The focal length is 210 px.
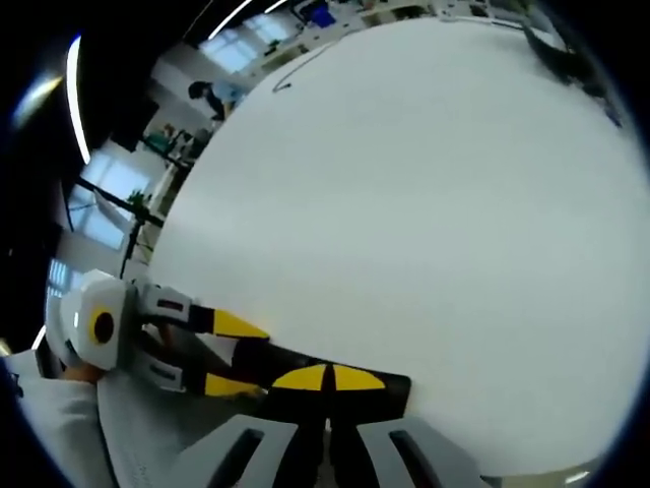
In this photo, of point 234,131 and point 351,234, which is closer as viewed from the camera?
point 351,234

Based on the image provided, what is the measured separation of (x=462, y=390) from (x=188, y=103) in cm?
393.7

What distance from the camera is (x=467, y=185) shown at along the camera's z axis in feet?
0.417

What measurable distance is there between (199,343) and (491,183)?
318 mm

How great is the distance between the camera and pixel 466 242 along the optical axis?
0.385 feet

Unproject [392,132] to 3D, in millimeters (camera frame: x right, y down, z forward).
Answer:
(66, -131, 183)

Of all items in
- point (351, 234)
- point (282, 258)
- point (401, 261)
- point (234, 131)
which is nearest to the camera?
point (401, 261)

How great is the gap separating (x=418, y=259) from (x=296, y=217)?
0.420 ft

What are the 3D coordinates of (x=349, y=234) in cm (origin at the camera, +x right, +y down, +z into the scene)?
(1.8, -2.1, 16.8)

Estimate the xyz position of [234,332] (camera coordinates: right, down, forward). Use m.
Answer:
(-0.070, 0.054, 0.144)

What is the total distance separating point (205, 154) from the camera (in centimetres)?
64.9

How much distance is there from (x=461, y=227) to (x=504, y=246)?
3.3cm

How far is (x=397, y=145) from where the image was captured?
0.571ft

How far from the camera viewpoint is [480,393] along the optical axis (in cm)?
8.1

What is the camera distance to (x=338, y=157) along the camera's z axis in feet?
0.690

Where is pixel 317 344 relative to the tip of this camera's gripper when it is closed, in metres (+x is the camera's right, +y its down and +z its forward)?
(-0.019, 0.005, 0.021)

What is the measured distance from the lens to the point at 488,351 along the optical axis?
0.293ft

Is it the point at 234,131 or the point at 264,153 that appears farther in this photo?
the point at 234,131

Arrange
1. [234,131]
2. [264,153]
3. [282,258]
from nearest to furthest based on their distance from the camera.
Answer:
[282,258] → [264,153] → [234,131]

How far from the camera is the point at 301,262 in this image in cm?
18.5

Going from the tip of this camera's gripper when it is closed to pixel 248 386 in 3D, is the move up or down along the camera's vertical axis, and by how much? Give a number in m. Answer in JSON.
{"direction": "down", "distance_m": 0.037}

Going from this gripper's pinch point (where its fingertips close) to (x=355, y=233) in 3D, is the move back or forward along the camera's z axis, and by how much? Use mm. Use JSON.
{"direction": "forward", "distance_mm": 38}

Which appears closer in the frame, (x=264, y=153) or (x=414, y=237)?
(x=414, y=237)

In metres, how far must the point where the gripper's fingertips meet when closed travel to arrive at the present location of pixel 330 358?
0.020

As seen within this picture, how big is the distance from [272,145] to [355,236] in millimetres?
253

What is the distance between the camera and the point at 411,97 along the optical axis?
0.618ft

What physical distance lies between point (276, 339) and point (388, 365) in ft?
0.314
